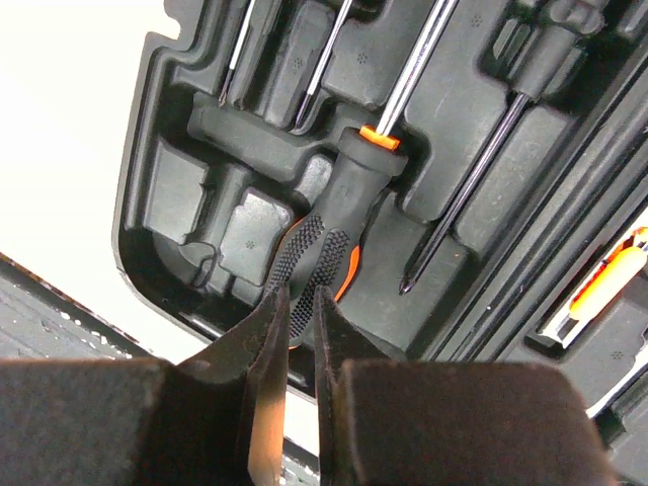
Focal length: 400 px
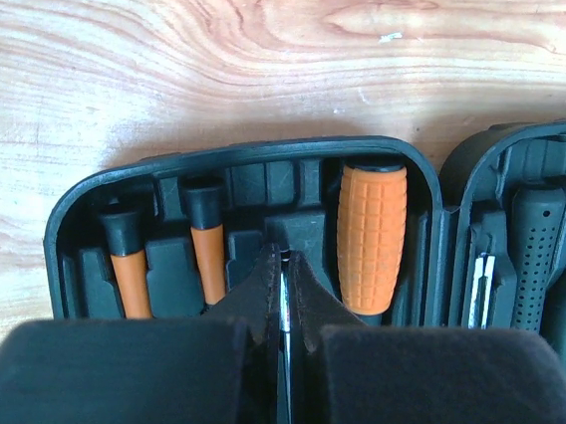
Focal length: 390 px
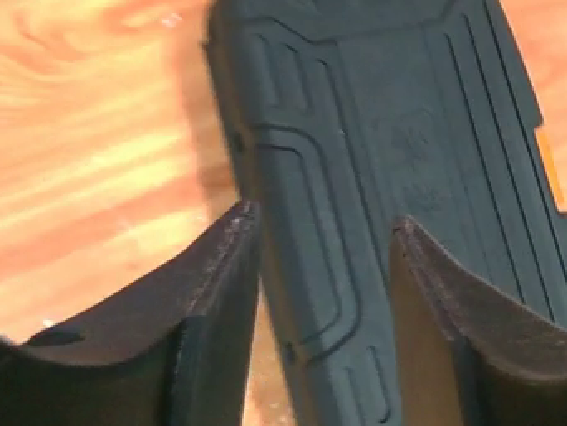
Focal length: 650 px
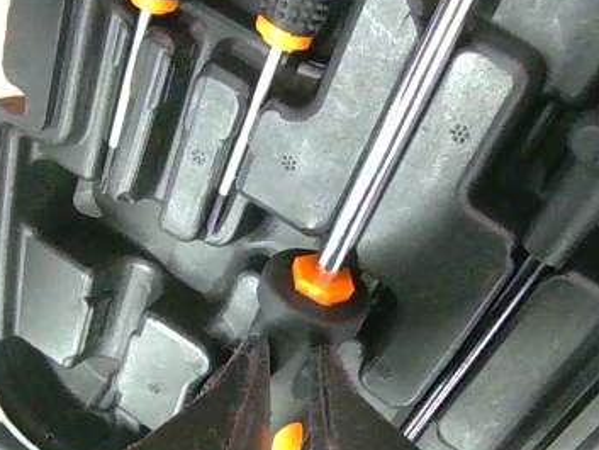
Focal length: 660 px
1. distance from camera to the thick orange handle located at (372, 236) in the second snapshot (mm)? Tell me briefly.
About 143 mm.
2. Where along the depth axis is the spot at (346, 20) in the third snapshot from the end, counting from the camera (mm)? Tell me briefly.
Roughly 146 mm from the viewpoint.
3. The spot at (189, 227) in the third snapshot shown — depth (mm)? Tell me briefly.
Estimated at 322 mm.
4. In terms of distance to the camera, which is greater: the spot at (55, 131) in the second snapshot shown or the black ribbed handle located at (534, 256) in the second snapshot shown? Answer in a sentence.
The black ribbed handle located at (534, 256) in the second snapshot shown is farther.
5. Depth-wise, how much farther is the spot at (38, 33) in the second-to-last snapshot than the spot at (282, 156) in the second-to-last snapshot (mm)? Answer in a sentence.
The spot at (38, 33) in the second-to-last snapshot sits 49 mm further back.
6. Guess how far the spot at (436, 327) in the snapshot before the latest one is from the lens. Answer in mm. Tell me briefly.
Approximately 83 mm.
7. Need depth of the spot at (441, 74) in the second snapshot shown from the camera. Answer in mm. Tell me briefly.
Approximately 160 mm.
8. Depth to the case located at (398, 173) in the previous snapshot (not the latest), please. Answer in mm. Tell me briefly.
Close to 275 mm.
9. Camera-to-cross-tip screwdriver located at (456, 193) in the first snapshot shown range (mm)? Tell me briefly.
125 mm.
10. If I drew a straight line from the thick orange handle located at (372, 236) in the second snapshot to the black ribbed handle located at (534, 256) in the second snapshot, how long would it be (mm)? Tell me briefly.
About 84 mm.
